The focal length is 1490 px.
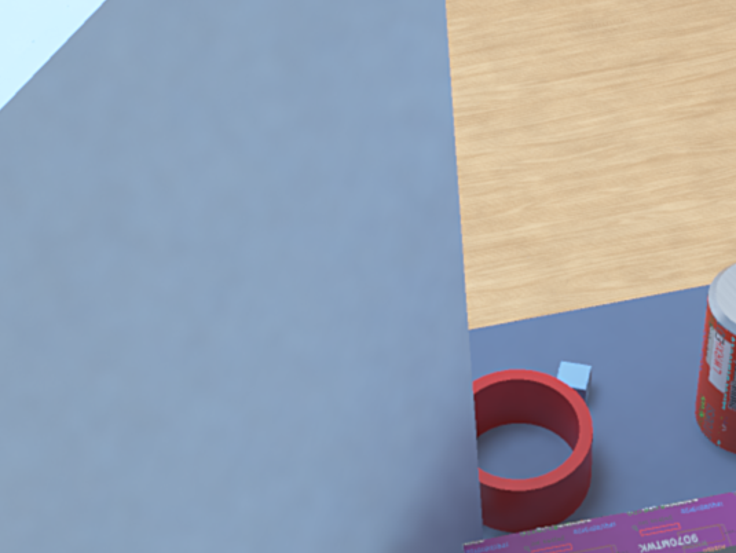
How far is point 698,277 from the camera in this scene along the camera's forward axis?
1.936 m

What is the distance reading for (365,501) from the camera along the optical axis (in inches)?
27.95

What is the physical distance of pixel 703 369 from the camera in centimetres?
92.1

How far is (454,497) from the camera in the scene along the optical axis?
33.07 inches

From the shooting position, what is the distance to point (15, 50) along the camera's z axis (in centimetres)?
39.3

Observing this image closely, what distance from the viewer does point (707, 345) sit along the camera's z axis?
90.1cm

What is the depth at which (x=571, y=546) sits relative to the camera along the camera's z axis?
0.739 metres

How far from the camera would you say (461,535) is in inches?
34.51

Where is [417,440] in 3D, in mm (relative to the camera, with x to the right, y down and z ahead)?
(25, 83, 752)

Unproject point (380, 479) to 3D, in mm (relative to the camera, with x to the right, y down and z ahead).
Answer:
(6, 98, 720)

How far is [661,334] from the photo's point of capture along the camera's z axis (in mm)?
1020

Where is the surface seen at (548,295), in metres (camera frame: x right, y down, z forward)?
(0.234, 0.024, 1.940)
